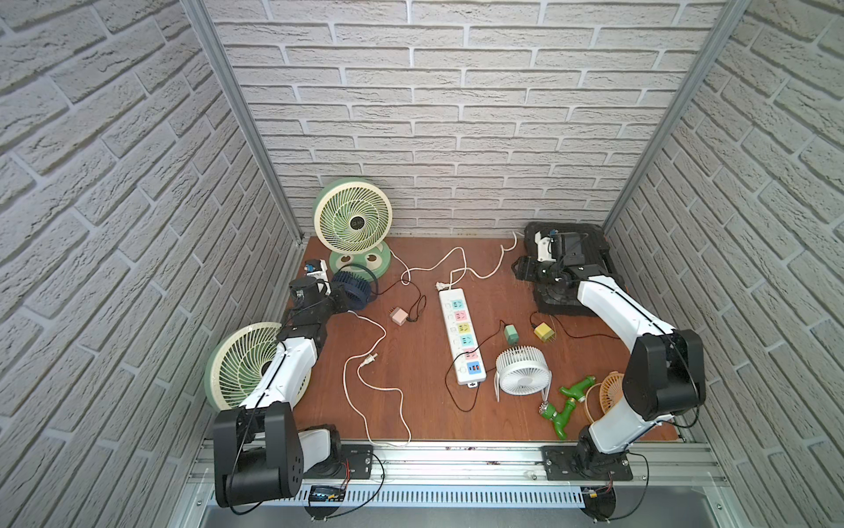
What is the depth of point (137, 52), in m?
0.586
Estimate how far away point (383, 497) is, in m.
0.718
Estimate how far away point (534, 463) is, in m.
0.771
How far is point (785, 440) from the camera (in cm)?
61.2
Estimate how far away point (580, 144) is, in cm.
98.0
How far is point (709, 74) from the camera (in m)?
0.786
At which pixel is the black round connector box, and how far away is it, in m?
(600, 502), 0.709 m
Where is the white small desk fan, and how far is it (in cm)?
(521, 370), 77.2 cm
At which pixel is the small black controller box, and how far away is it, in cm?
(318, 493), 73.4 cm
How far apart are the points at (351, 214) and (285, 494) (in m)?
0.678
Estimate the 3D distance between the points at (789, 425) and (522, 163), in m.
0.856
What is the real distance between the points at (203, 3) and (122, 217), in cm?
52.4
